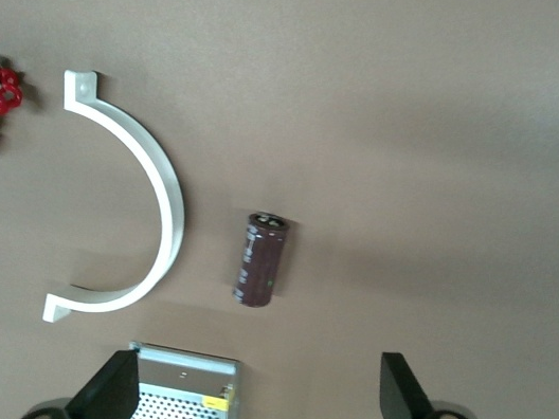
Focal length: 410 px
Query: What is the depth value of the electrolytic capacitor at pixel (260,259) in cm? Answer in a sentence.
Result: I'd estimate 27.8 cm.
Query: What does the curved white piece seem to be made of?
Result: It looks like it's made of white plastic.
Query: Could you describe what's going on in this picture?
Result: A few parts are spread out on a plain beige-grey surface: a white C-shaped piece, a dark cylinder with pale printing, and a metal box with a perforated section and a yellow label. Part of a small red object shows at the left edge, and two black gripper fingers reach in from the bottom.
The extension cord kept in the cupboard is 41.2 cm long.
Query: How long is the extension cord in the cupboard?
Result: The extension cord is 41.2 cm long.
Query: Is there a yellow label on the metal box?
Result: Yes, there is a yellow label on it.
